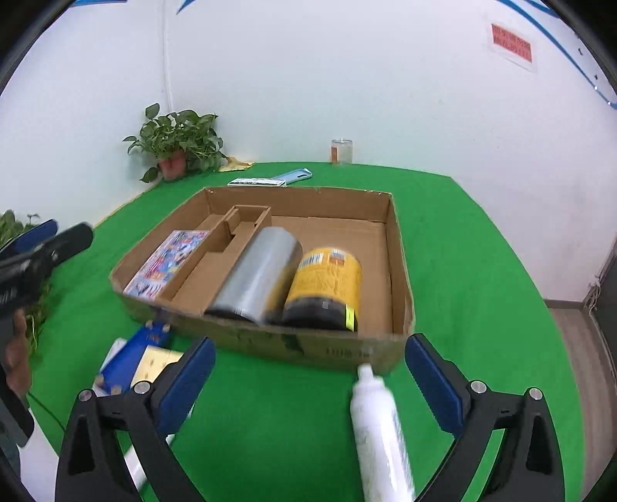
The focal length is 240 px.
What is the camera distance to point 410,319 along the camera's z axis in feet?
0.748

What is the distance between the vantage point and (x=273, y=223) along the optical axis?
51.3 centimetres

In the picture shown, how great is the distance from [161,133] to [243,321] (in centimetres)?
101.2

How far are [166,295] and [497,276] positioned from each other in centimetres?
58.6

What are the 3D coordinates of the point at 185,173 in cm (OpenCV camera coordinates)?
(-62.2, -46.4, 99.3)

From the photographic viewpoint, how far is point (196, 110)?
2.882 ft

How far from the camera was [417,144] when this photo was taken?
777 mm

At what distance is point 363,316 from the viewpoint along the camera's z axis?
0.320 m

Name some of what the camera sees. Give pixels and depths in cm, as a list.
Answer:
- white bottle (380, 429): 17.4 cm

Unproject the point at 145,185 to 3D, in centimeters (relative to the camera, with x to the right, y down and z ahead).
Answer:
(-84.5, -41.8, 94.4)

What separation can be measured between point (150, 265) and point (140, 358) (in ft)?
0.661

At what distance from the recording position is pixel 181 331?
10.98 inches

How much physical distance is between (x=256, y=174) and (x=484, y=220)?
0.811 metres

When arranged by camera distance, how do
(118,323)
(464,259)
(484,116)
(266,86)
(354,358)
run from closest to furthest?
(354,358) < (118,323) < (464,259) < (484,116) < (266,86)

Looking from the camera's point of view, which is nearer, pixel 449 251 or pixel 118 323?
pixel 118 323

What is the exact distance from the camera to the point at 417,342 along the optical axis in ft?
0.304

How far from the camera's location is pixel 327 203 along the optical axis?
50.1 cm
